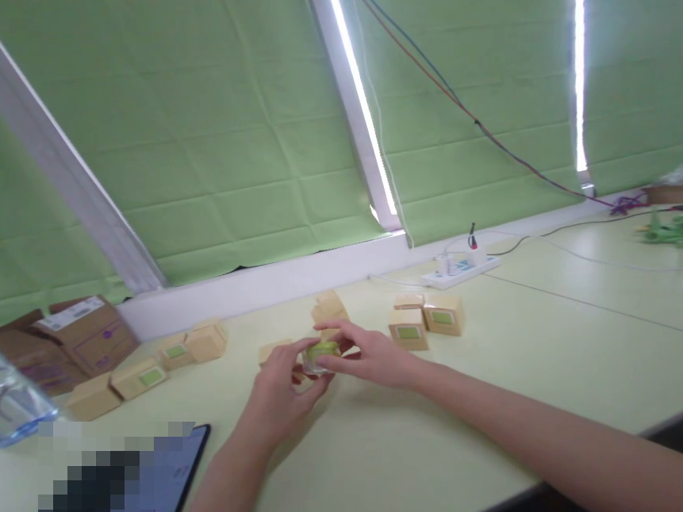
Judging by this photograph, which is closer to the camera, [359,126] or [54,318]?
[54,318]

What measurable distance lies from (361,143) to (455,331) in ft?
2.336

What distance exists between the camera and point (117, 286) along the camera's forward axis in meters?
0.756

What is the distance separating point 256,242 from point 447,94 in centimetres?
80.3

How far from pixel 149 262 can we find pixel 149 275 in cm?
5.1

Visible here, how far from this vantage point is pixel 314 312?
1.657ft

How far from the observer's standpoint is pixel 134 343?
2.233 feet

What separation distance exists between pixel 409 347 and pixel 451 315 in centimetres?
9.6

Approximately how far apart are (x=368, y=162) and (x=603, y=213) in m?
0.872

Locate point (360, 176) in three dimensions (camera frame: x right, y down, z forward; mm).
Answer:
(60, -333, 818)

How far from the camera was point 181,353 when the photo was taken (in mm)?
515

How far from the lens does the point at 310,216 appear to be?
827 millimetres

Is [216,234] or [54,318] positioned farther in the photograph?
[216,234]

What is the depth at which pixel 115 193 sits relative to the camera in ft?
2.334

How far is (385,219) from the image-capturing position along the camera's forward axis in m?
0.860

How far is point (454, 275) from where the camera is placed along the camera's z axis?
0.630 metres

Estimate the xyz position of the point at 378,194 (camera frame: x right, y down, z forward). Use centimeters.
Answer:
(11.7, -26.0, 83.2)

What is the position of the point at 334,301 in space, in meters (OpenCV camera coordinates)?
(-0.015, 0.118, 0.501)

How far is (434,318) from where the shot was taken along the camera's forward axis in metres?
0.435

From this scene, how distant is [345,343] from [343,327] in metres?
0.066
